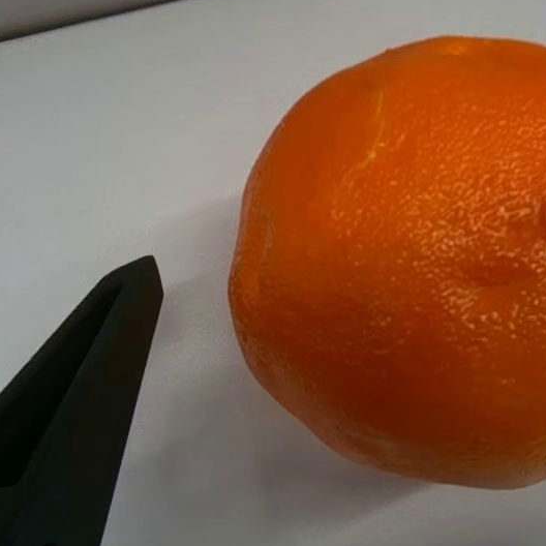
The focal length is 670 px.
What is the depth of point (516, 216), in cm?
8.0
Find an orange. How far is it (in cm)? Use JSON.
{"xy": [467, 262], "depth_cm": 7.8}
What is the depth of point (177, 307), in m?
0.149
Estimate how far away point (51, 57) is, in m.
0.155
